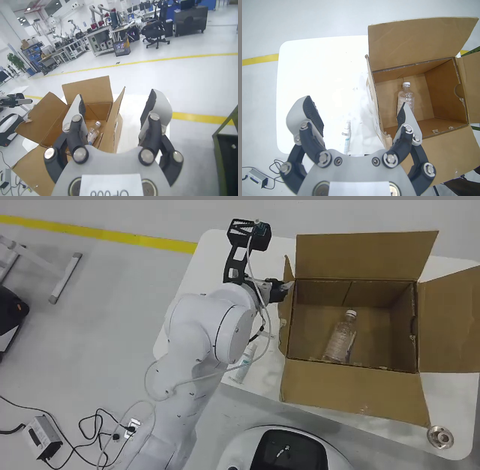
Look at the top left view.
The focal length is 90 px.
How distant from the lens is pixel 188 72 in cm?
143.4

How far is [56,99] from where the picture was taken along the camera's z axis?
1.542 ft

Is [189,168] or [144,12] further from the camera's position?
[144,12]

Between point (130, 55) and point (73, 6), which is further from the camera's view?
point (73, 6)

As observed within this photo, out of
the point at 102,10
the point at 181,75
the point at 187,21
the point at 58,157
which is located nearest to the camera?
the point at 58,157

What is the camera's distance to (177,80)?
139.5cm

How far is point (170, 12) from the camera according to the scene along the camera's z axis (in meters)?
2.782

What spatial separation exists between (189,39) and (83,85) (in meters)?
3.229

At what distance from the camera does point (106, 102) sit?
424 millimetres

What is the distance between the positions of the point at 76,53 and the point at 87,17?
1.963m

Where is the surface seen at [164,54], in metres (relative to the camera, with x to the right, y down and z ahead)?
(1.218, -0.982, 2.085)

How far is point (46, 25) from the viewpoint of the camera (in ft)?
14.314

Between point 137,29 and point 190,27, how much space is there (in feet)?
5.946

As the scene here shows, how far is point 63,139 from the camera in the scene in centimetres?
8.0

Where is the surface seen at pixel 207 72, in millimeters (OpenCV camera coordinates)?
(1490, -364, 1291)

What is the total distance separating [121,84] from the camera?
1814 millimetres

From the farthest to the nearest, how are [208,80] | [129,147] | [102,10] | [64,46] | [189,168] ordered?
1. [64,46]
2. [102,10]
3. [208,80]
4. [189,168]
5. [129,147]

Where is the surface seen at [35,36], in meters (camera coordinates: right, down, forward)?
(-4.267, -3.154, 4.462)

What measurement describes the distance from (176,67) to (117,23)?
7.797 feet

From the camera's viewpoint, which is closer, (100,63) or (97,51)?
(100,63)

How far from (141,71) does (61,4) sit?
5.626 meters

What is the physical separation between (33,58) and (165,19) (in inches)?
242.34

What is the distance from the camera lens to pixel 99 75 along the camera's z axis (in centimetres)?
238.6
